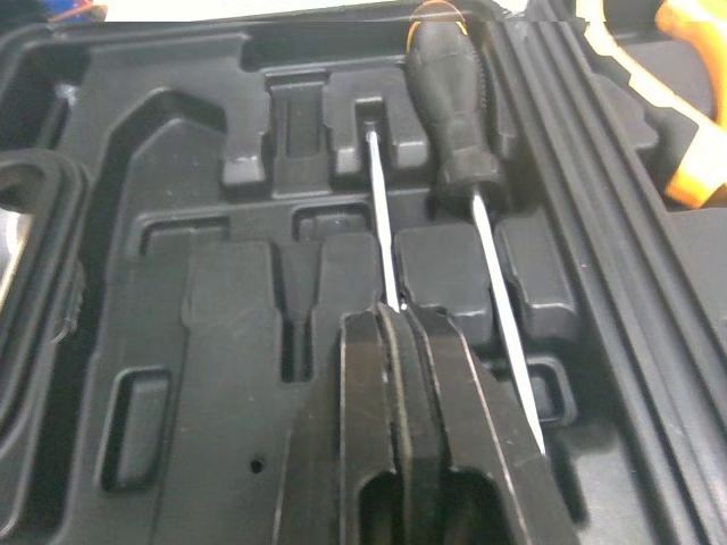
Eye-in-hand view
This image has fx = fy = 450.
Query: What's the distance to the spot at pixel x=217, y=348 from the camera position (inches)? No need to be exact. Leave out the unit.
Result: 4
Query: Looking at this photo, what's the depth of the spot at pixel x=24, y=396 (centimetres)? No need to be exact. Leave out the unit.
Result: 10
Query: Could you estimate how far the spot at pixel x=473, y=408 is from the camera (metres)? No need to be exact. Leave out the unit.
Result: 0.06
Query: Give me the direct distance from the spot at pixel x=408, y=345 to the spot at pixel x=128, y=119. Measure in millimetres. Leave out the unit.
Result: 131
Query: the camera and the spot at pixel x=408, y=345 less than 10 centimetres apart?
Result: yes
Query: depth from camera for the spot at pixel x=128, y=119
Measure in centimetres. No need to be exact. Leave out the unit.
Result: 15
